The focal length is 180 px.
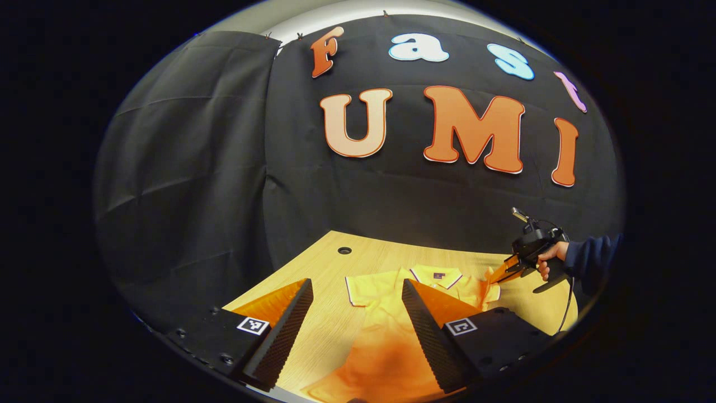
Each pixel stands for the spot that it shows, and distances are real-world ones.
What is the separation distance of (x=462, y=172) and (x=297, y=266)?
0.70 metres

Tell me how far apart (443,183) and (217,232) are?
97.0cm

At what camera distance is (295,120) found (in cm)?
73.2

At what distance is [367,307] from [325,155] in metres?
0.68

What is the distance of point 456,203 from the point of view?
59.8 centimetres

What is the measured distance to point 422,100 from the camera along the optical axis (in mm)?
509

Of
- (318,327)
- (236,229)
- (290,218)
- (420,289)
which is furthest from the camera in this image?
(290,218)

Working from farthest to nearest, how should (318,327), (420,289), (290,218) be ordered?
1. (290,218)
2. (318,327)
3. (420,289)

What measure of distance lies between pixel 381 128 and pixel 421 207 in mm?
373

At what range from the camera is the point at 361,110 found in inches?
24.10

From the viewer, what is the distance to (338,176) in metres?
0.77

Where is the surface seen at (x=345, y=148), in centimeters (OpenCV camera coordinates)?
(-5.0, -25.9, 69.0)

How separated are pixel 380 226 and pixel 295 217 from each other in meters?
0.43

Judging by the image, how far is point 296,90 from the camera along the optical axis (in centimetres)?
68.0

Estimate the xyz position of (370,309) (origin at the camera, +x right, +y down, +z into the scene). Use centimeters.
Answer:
(3.1, 31.7, 39.9)

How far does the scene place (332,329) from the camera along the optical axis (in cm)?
32.9

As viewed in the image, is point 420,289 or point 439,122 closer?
point 420,289

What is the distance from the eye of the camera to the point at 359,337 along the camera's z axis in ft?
1.00

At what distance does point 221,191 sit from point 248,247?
14.07 inches

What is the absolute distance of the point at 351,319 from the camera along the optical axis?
0.36 metres

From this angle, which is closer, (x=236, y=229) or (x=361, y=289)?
(x=361, y=289)

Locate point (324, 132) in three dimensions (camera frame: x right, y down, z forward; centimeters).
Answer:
(-14.9, -35.6, 71.6)

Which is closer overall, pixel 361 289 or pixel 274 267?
pixel 361 289
